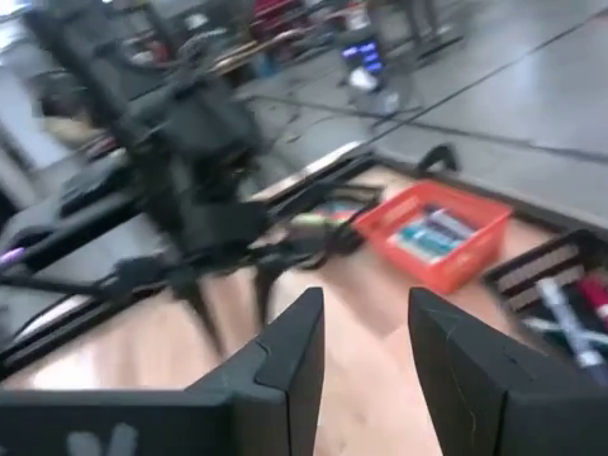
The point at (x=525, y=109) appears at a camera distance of 2658 millimeters.
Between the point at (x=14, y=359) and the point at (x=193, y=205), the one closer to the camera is the point at (x=193, y=205).
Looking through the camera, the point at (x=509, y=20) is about 4416 millimeters away.
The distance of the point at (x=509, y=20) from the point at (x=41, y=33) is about 5162 millimeters.
